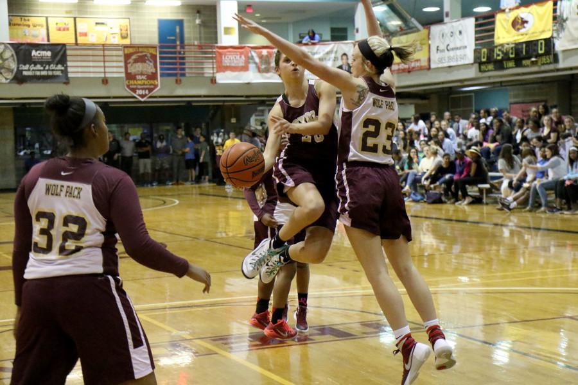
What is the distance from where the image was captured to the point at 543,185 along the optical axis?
46.5 feet

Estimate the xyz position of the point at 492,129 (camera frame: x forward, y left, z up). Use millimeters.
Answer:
(18203, -4919, 1515)

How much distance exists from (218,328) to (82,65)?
757 inches

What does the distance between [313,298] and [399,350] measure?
104 inches

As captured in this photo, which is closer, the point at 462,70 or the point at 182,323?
the point at 182,323

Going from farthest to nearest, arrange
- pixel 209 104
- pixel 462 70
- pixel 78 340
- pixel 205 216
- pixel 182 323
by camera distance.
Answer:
pixel 209 104
pixel 462 70
pixel 205 216
pixel 182 323
pixel 78 340

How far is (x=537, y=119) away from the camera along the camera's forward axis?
16.9 m

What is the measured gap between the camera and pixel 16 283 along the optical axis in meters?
2.97

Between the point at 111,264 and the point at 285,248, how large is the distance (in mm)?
2356

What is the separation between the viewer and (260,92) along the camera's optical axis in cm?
2467

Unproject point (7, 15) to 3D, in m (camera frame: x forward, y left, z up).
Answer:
(24.62, 9.22, 5.79)

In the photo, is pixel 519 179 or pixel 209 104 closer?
pixel 519 179

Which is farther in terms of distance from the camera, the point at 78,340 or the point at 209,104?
the point at 209,104

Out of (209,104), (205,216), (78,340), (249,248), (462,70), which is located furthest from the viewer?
(209,104)

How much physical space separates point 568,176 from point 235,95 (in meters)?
13.0

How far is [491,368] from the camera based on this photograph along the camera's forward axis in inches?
175

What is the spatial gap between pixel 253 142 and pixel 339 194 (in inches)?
688

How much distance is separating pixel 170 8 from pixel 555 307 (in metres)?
23.8

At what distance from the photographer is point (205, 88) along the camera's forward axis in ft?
78.6

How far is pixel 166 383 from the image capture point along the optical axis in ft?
14.0

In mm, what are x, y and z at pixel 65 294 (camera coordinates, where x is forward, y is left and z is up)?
(2791, 828, -380)

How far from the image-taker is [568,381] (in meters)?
4.16

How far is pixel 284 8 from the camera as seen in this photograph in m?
28.2
